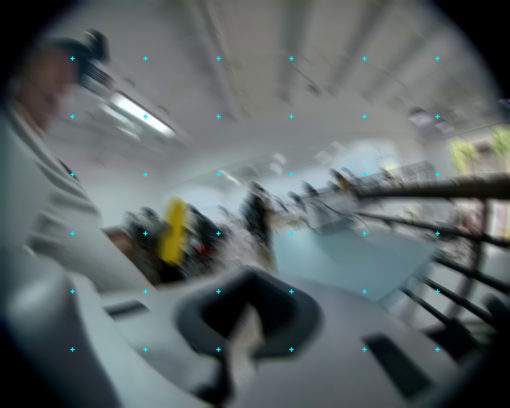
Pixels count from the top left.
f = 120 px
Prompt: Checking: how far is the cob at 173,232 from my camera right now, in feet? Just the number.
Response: 0.8

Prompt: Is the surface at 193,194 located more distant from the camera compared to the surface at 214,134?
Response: yes

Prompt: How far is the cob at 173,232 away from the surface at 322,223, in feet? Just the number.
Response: 3.4

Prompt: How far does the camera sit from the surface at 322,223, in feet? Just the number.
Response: 3.1

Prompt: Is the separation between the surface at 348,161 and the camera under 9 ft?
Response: no

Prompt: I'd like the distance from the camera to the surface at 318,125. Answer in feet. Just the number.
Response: 8.4

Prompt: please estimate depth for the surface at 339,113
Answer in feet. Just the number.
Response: 8.1

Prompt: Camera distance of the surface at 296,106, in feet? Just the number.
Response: 8.2

